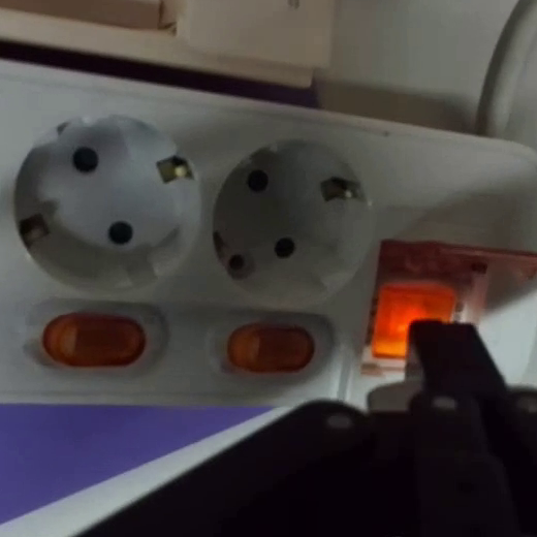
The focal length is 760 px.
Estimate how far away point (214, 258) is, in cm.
17.5
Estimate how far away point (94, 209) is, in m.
0.180
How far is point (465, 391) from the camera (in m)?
0.135
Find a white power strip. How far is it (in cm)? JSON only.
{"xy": [427, 184], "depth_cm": 18.7}
